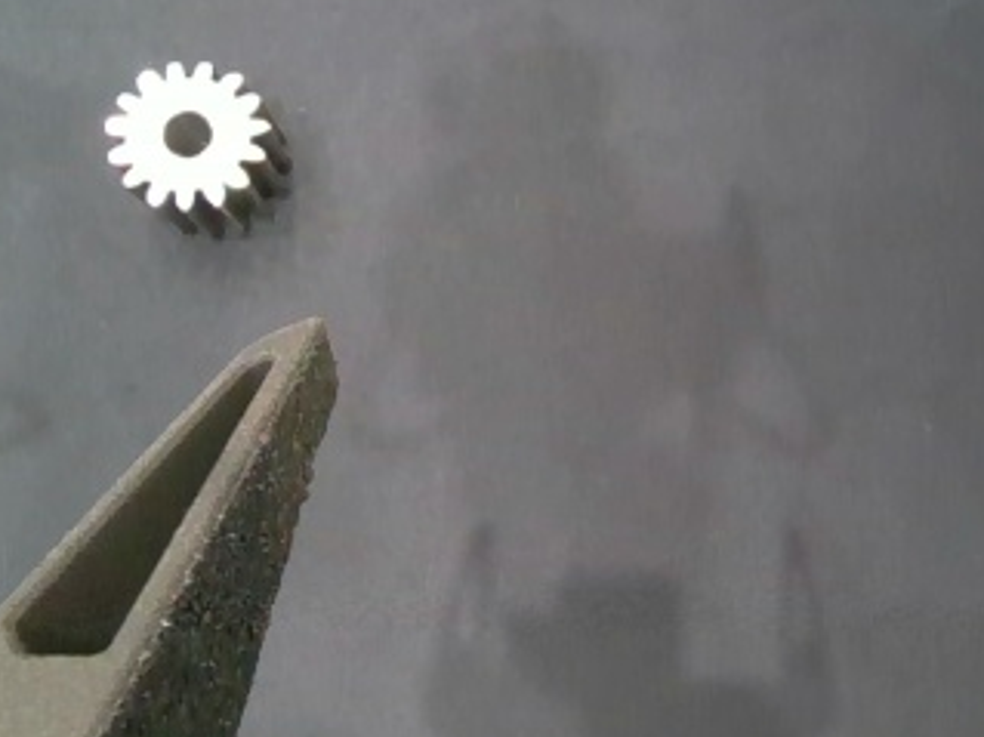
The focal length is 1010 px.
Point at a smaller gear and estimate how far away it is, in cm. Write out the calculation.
Location: (198, 152)
Endpoints: (145, 199), (252, 92)
Size in pixels = √((252 - 145)² + (199 - 92)²) = 151 px
Actual size ≈ 4.8 cm
Distance from the camera = focal length × actual size / size in pixels = 1010 × 4.8 / 151 = 32.1 cm
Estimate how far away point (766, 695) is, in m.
0.334
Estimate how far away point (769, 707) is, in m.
0.333
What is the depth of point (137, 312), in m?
0.337
